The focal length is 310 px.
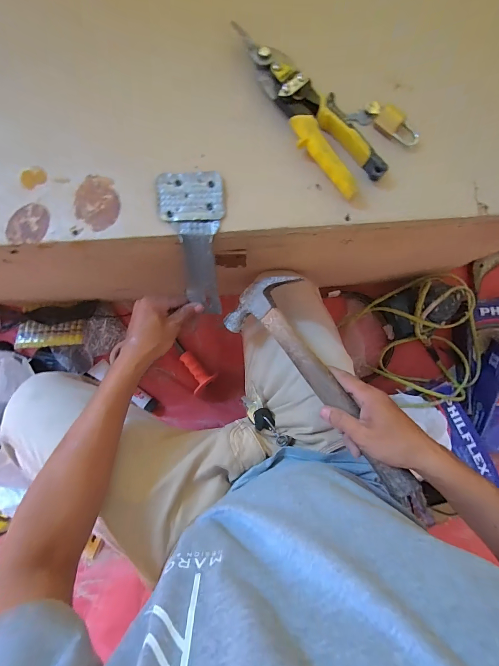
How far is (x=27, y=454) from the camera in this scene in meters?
0.424

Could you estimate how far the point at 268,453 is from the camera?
44.7 centimetres

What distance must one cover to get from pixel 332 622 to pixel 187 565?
11.9 centimetres

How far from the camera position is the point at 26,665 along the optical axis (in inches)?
7.98

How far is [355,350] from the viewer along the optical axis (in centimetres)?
73.6

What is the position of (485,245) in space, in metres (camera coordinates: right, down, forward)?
(0.385, -0.142, 0.508)

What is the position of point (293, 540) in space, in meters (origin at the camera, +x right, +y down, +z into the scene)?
(0.035, 0.165, 0.248)

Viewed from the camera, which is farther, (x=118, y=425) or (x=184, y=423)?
(x=184, y=423)

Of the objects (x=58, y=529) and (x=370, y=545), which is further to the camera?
(x=58, y=529)

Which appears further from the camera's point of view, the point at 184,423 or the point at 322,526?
the point at 184,423

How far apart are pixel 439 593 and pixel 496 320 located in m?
0.729

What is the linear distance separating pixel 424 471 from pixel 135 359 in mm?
354

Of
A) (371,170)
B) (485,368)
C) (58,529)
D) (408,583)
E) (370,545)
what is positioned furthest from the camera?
(485,368)

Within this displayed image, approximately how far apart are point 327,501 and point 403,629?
127 mm

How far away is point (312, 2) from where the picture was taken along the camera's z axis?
52.3 centimetres

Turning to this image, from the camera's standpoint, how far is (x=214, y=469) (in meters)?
0.426

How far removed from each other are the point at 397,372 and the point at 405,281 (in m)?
0.249

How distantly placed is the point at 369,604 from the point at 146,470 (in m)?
0.322

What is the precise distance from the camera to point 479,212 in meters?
0.374

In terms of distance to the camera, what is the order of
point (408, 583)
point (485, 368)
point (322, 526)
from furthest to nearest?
point (485, 368) → point (322, 526) → point (408, 583)

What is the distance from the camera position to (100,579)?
0.724 m

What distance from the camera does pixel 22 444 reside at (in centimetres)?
42.7

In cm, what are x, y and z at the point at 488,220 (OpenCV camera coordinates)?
(29.2, -13.8, 38.1)
